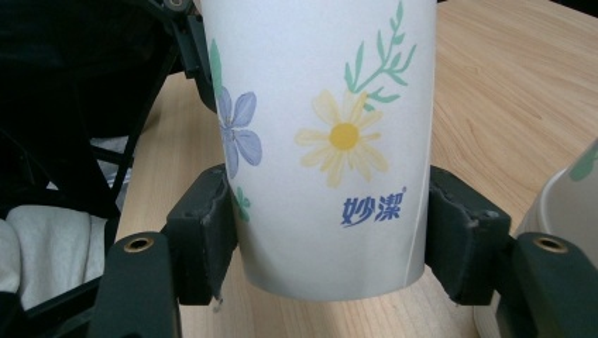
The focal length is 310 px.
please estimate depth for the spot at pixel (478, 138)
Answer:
28.3 cm
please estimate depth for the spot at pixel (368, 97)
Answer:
6.5 cm
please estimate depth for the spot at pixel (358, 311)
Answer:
19.7 cm
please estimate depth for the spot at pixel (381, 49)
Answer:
6.3 cm
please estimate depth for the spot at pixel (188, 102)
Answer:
42.0 cm
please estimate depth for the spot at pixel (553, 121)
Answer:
28.1 cm
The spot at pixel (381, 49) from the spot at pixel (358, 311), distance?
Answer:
17.9 cm
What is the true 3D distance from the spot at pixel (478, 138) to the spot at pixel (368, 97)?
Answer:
26.6 cm
